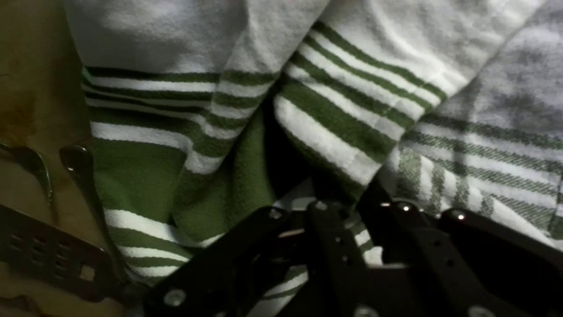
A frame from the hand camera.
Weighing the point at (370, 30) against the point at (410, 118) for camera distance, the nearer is the point at (410, 118).
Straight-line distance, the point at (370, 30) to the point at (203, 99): 10.9 cm.
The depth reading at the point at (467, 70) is 14.5 cm.
